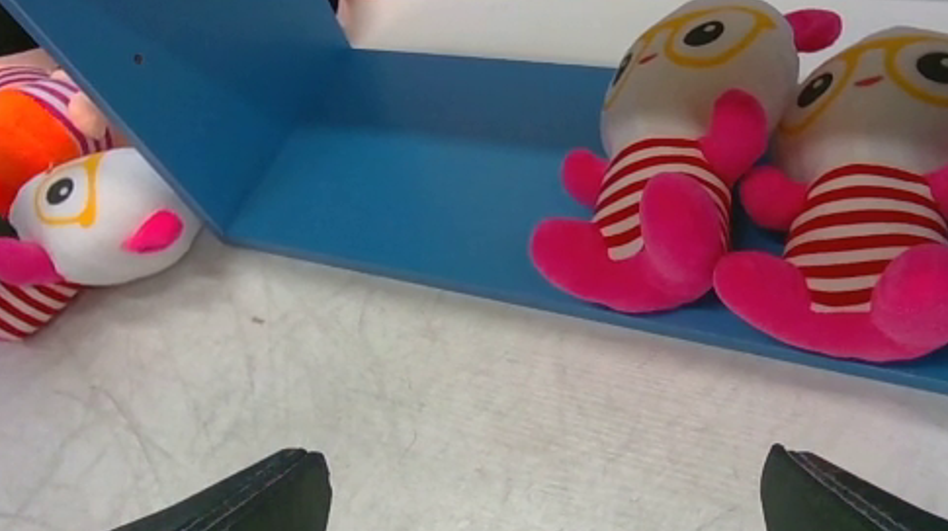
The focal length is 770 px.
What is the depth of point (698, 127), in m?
0.39
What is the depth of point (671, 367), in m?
0.43
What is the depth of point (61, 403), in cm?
51.9
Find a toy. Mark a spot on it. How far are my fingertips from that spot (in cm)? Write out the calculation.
Where the fingertips would meet: at (530, 455), depth: about 14.9 cm
Toy: at (904, 135), depth: about 35.9 cm
Forward = object depth - fingertip depth = 35.9 - 14.9 = 21.0 cm
Right of the fingertips: about 17.2 cm
Down from the fingertips: about -12.4 cm
Distance = sqrt(forward^2 + right^2 + down^2) = sqrt(21.0^2 + 17.2^2 + (-12.4)^2) = 29.8 cm
